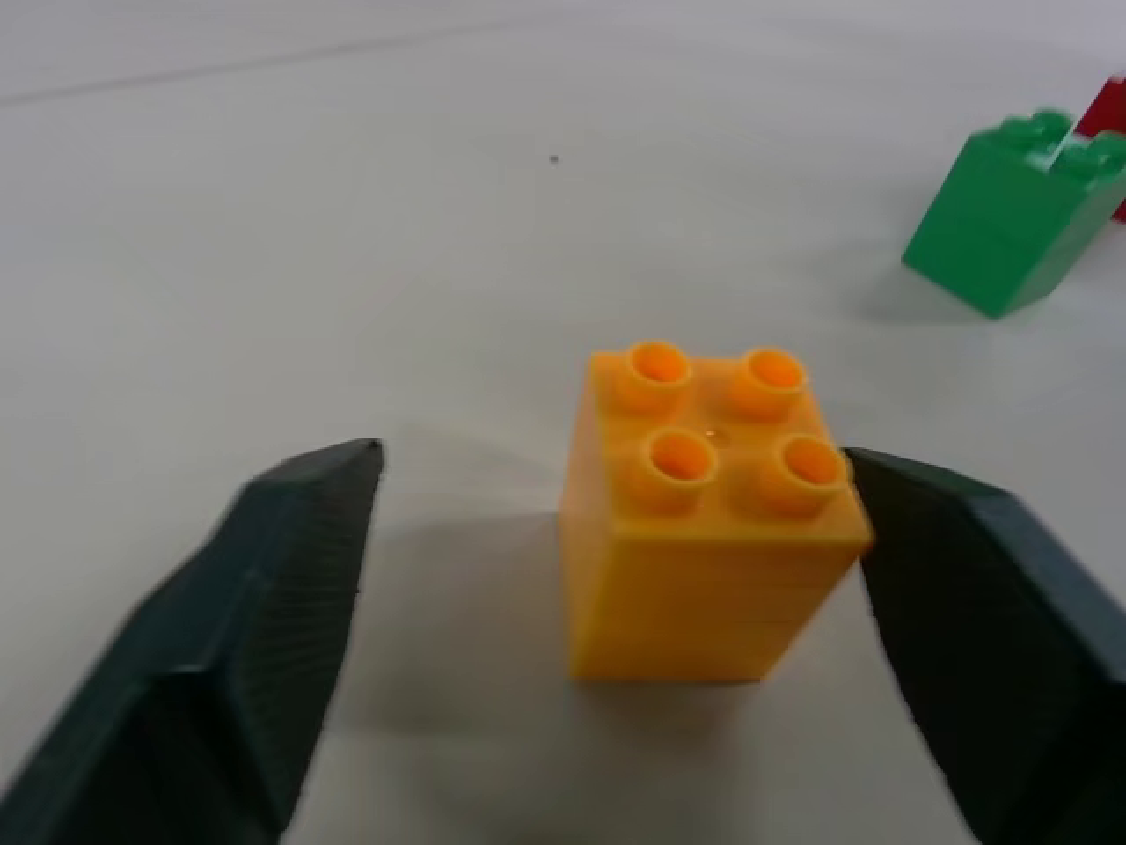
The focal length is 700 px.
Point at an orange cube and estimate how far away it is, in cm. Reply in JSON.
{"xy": [713, 516], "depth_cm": 7.7}
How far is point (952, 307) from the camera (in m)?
0.171
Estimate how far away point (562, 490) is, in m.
0.116
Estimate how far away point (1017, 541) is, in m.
0.068
